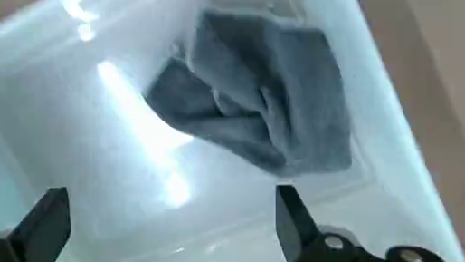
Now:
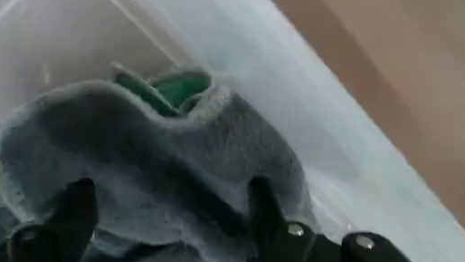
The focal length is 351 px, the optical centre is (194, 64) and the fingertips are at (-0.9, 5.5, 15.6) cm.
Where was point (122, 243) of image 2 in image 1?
[232, 105]
